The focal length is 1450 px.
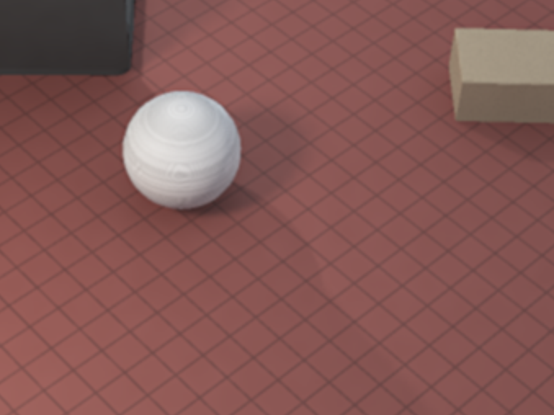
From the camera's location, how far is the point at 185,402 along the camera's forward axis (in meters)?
0.753

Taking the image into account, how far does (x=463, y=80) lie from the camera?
34.34 inches

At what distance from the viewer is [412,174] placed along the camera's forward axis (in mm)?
866

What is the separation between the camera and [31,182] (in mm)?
851

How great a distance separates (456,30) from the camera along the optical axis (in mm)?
903

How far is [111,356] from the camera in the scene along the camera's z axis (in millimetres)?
770

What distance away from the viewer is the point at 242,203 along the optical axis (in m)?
0.846

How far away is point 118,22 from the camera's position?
33.86 inches

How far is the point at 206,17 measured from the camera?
0.954 metres
